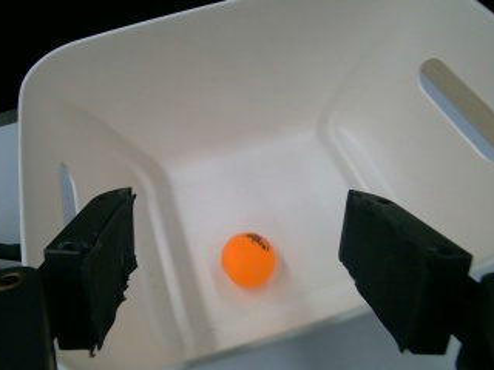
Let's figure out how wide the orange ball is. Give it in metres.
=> 0.041 m.
